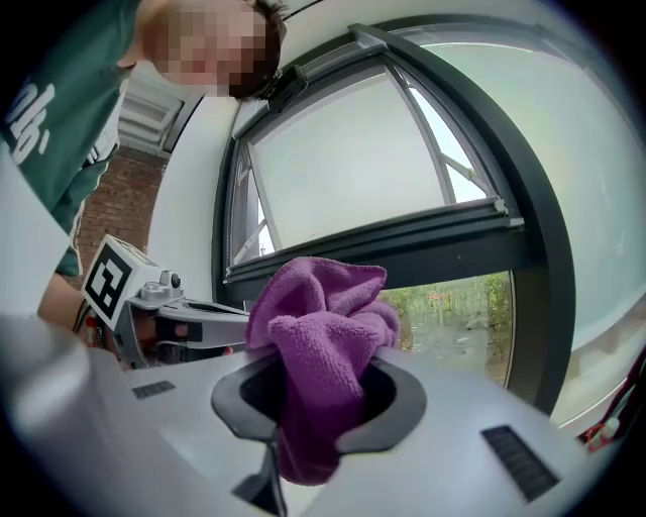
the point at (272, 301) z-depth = 3.4 inches
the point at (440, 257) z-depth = 8.8 inches
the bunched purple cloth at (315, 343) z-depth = 2.5 inches
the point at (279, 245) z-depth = 29.2 inches
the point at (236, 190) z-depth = 23.6 inches
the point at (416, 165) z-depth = 17.0 inches
